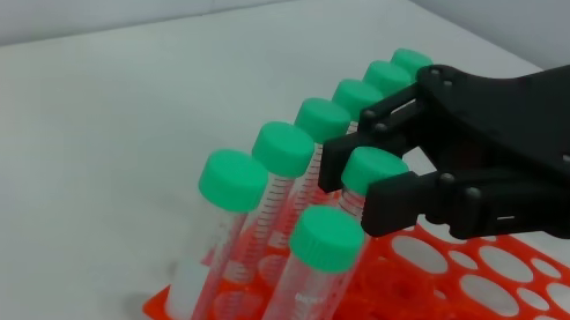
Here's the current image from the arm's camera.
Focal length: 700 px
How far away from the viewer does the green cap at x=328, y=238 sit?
Roughly 0.202 m from the viewpoint.
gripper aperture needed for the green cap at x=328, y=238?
Close to 0.020 m.
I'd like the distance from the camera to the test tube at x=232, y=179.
The test tube at x=232, y=179 sits about 0.211 m away.
